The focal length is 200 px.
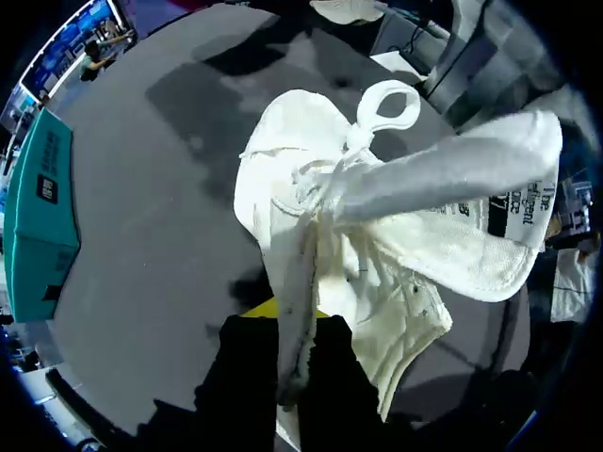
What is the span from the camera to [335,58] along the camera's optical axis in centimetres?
25.2

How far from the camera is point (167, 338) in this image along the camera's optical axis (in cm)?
16.9

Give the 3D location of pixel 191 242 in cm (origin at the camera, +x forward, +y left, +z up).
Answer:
(19.0, 10.9, -1.8)

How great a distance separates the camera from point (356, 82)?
0.241m

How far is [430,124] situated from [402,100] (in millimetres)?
59

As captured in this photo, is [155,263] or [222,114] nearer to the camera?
[155,263]

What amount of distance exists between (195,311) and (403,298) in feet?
0.685

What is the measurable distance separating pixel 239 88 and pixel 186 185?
0.519ft

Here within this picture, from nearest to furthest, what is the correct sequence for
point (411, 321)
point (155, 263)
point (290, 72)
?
point (411, 321) → point (155, 263) → point (290, 72)

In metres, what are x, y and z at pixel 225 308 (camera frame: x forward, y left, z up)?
(0.181, 0.070, -0.084)

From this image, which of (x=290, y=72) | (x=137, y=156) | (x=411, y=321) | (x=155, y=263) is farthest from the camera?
(x=290, y=72)

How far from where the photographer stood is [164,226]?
0.191 m

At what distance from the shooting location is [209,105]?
222 mm

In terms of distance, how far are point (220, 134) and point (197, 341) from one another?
242 millimetres

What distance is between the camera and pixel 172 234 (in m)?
0.190

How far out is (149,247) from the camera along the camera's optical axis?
0.610ft

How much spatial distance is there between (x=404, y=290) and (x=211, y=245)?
194 mm

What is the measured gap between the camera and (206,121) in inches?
8.51

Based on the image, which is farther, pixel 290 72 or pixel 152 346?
pixel 290 72

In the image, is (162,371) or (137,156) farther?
(137,156)

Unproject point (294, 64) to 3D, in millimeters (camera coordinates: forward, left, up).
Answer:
(243, 1, 258)

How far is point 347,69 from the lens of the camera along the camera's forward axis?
24.7 centimetres

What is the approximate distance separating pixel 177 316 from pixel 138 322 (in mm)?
70
